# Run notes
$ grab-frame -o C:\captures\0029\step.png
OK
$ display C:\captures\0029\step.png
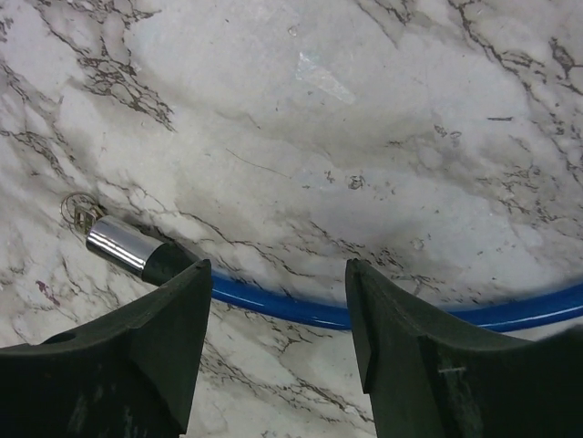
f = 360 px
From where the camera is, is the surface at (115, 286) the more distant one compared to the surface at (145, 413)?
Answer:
Yes.
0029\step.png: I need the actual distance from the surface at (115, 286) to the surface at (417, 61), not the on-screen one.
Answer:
Roughly 22.5 cm.
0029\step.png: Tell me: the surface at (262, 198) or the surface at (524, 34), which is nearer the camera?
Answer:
The surface at (524, 34).
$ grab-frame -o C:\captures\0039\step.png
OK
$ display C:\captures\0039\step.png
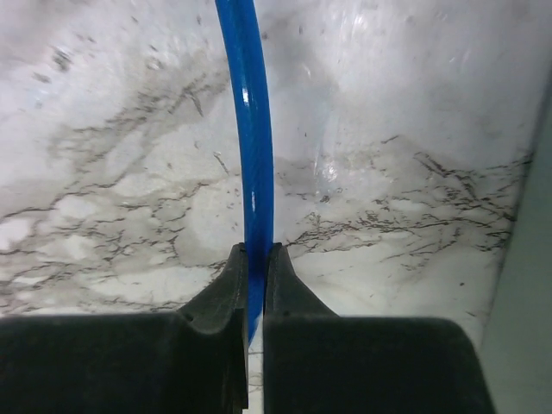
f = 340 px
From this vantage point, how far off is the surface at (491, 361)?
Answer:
Roughly 19.5 cm.
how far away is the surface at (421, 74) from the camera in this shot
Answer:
Roughly 14.9 cm.
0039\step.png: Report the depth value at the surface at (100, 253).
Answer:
Roughly 19.5 cm.
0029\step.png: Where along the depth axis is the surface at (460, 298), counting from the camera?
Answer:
Roughly 17.2 cm.
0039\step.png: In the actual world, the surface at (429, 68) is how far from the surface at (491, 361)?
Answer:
Roughly 16.9 cm.
